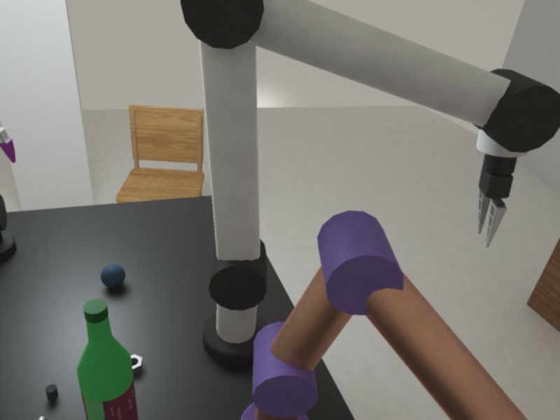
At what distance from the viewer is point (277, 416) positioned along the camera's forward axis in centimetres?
64.5

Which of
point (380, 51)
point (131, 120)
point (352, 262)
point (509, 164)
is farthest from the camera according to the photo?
point (131, 120)

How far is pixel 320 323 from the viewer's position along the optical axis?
57.5cm

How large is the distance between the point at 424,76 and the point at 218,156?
0.337 metres

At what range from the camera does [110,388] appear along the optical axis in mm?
618

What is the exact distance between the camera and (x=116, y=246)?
119.9 centimetres

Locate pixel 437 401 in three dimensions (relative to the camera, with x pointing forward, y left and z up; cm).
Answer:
(53.1, -19.4, -23.7)

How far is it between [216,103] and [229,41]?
0.318ft

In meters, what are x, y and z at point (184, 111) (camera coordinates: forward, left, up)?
(2.463, 0.548, 0.564)

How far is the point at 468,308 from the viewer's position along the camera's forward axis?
2.488 metres

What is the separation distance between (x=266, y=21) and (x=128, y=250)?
0.813 m

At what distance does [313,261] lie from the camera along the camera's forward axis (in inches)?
107.89

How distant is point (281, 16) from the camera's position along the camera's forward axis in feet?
1.926

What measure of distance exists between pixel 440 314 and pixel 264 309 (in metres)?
1.707

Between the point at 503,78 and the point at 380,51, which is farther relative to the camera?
the point at 503,78

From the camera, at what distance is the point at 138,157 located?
2.584 metres

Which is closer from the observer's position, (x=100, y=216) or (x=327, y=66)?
(x=327, y=66)
